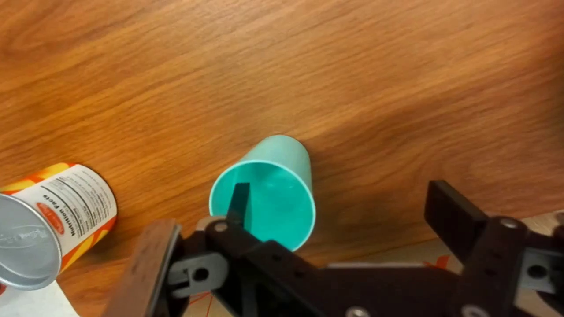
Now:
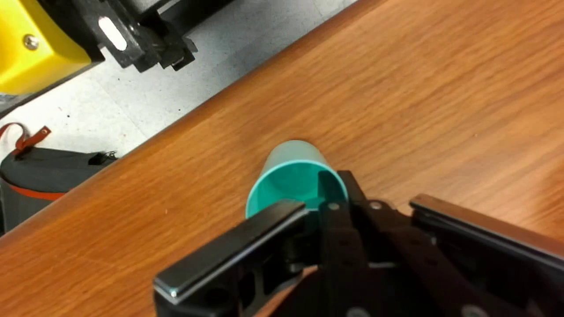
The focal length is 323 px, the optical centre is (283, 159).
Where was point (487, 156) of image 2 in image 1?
out of view
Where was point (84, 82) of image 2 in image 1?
out of view
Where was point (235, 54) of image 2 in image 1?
out of view
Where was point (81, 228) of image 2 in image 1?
out of view
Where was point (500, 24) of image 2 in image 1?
out of view
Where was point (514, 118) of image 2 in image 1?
out of view
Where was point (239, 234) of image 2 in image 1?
on the gripper
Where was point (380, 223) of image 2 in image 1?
on the gripper
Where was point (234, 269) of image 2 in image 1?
on the gripper
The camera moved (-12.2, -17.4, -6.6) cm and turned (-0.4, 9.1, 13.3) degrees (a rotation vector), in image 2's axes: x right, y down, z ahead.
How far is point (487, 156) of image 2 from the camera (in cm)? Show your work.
Same point in image 1: out of view, so can't triangulate
Depth ~ 21.2 cm
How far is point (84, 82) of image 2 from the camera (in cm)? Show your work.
Same point in image 1: out of view, so can't triangulate
Depth ~ 90.9 cm
